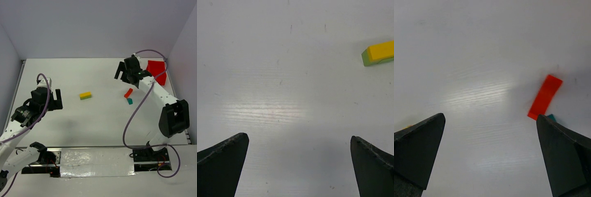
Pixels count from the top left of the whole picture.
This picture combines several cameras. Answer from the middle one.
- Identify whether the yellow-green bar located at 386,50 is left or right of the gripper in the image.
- right
